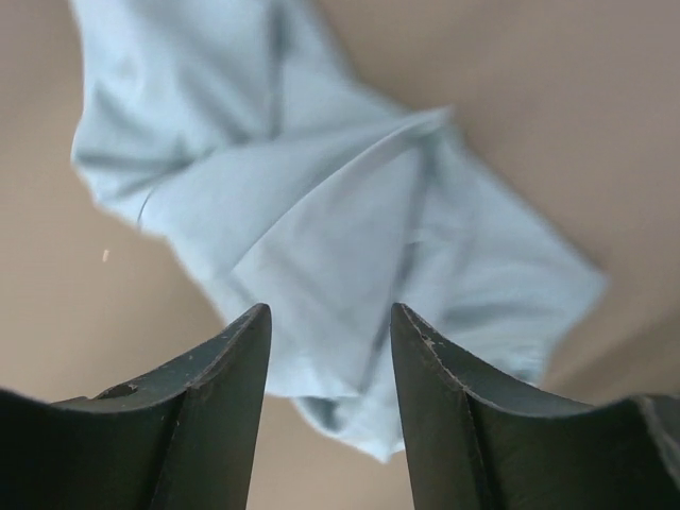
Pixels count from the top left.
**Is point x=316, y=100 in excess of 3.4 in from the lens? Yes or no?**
Yes.

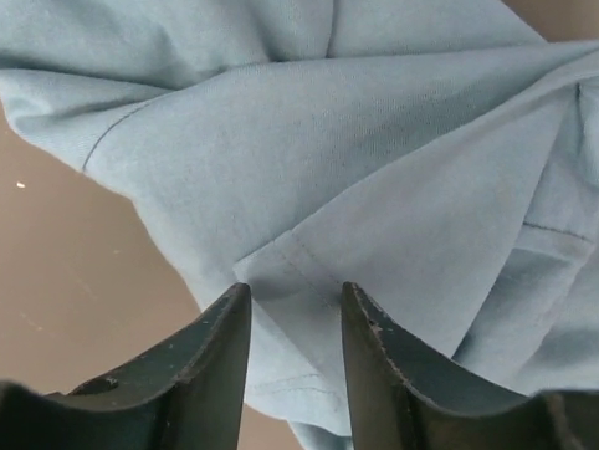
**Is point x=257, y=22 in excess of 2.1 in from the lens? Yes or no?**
Yes.

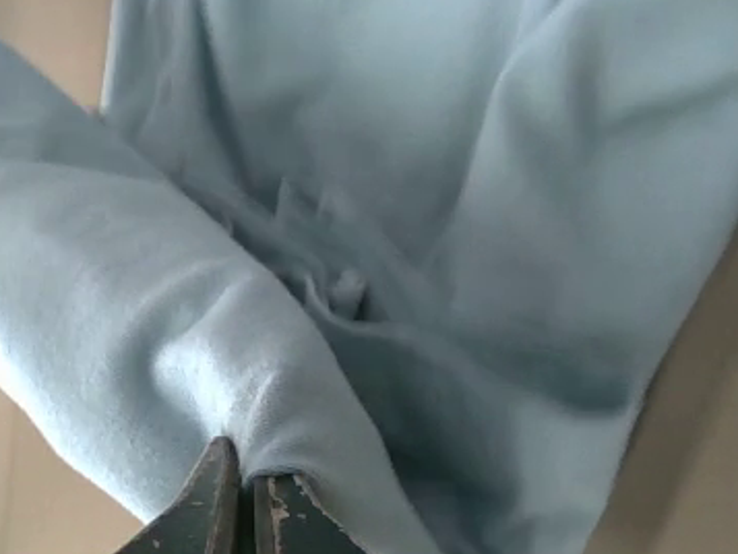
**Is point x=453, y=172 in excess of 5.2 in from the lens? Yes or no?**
Yes.

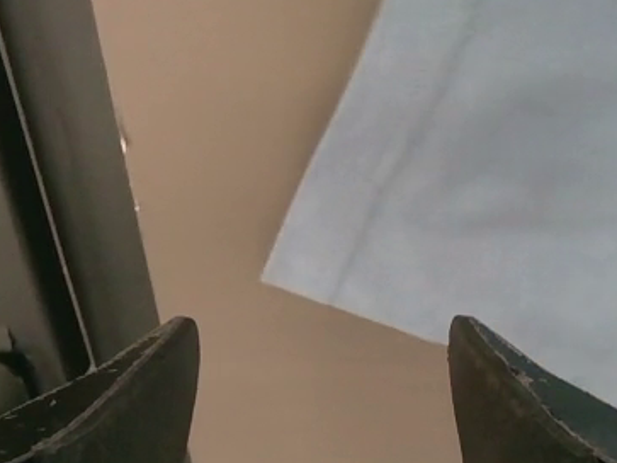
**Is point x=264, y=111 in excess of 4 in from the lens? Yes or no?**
Yes.

